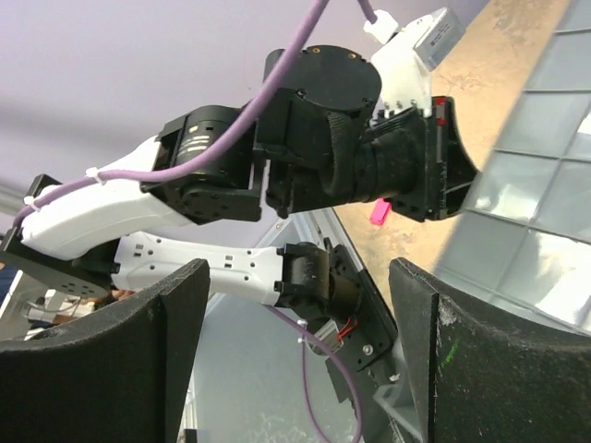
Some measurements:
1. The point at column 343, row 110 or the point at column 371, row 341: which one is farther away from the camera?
the point at column 371, row 341
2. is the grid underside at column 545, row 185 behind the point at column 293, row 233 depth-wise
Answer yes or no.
no
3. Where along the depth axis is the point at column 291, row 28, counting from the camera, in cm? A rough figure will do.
roughly 55cm
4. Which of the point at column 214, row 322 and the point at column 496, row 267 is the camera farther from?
the point at column 214, row 322
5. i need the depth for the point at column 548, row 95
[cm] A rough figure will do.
roughly 26cm
